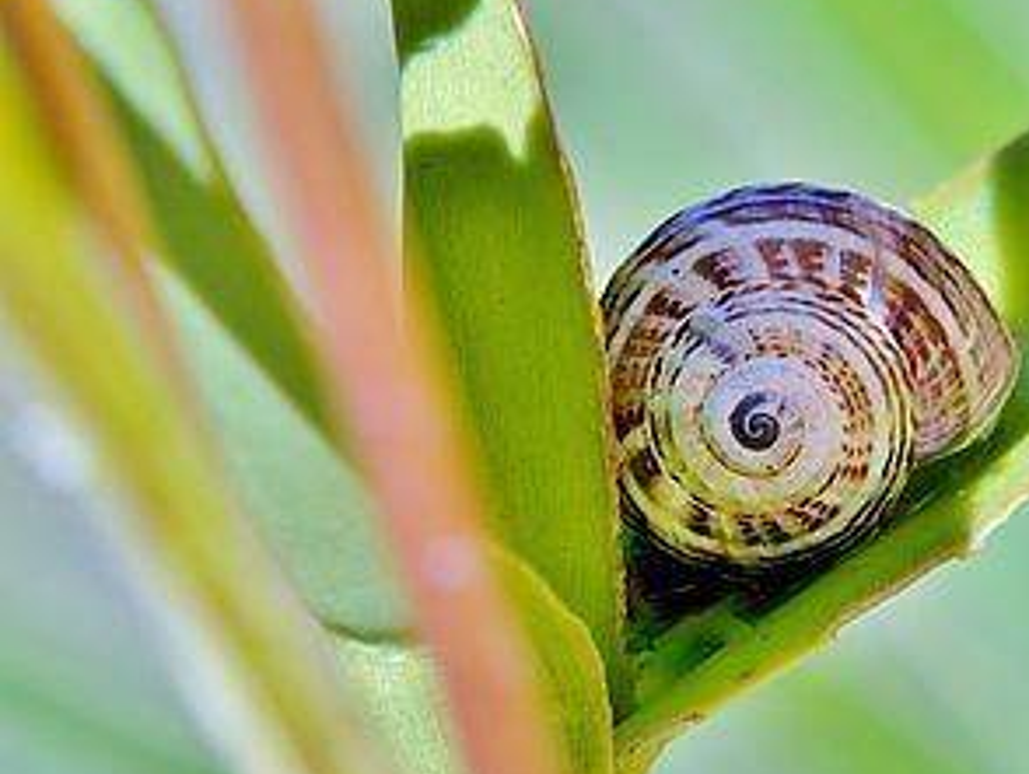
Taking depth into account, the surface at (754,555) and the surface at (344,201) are 3 inches apart.
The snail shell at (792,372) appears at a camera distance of 7 inches.
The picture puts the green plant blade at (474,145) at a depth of 5 inches.
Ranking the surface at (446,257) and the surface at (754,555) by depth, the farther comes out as the surface at (754,555).
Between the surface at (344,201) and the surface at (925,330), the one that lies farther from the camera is the surface at (925,330).
